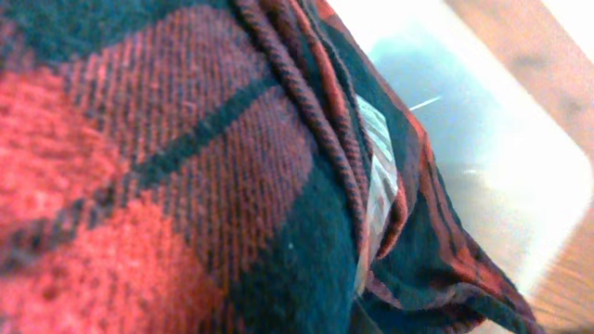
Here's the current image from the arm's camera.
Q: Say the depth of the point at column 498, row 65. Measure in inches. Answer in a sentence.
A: The distance from the camera to the point at column 498, row 65 is 13.1 in.
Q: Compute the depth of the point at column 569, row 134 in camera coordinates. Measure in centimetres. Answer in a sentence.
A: The point at column 569, row 134 has a depth from the camera of 36.2 cm.
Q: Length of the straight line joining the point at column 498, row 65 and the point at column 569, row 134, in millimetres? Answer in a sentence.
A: Measured in 3D, the distance from the point at column 498, row 65 to the point at column 569, row 134 is 133 mm.
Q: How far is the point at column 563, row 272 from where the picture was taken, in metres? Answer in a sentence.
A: In this image, the depth of the point at column 563, row 272 is roughly 0.367 m.
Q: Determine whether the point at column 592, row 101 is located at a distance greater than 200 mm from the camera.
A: yes
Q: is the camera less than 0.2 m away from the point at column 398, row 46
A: no
